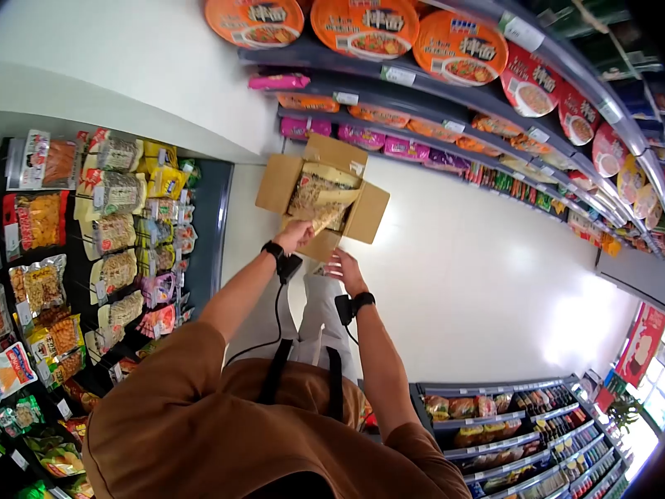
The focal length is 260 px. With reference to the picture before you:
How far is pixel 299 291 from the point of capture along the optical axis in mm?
1143

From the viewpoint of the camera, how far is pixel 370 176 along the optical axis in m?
1.553

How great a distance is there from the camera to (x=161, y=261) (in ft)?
3.019

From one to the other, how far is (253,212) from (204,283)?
0.500m

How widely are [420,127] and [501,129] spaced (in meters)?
0.296

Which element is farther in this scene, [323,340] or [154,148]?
[154,148]

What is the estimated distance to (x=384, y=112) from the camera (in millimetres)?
720

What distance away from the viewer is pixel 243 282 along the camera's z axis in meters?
0.448

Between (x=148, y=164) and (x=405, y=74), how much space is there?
3.013 feet

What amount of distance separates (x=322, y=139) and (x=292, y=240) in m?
0.462

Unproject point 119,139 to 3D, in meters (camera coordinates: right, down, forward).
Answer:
(-0.698, -0.369, 0.574)

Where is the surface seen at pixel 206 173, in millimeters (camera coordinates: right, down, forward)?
(-623, -383, 1134)

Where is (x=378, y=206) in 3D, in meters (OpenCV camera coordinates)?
(0.170, -0.157, 0.935)

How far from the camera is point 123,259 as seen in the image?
0.713 m

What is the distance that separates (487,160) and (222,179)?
1.230 m

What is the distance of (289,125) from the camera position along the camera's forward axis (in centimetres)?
96.7

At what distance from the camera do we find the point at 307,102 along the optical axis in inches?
27.68

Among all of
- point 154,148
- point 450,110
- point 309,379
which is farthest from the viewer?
point 154,148

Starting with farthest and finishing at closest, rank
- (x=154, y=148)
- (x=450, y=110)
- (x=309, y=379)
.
1. (x=154, y=148)
2. (x=450, y=110)
3. (x=309, y=379)

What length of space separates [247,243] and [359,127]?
0.927m

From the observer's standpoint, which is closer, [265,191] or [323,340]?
[323,340]

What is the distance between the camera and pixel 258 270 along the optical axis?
1.621ft
